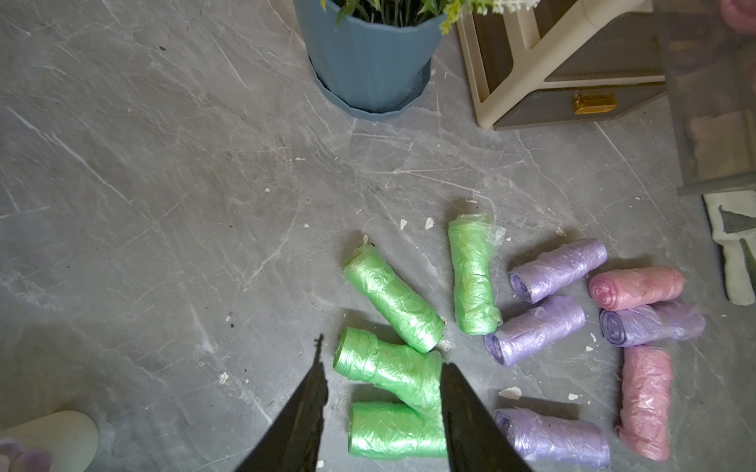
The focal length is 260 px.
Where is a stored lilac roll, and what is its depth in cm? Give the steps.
Pixel: (539, 277)
Edge pixels: (514, 291), (602, 244)
Apparent span = √((602 - 514)² + (291 - 244)²) = 100 px
True span ≈ 10.4 cm
Depth = focal length · true span / apparent span = 260 · 10.4 / 100 = 27.0 cm
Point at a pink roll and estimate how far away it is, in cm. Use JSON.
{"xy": [647, 371], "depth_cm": 28.3}
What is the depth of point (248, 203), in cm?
25.3
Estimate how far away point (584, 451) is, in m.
0.25
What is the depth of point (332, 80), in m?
0.24
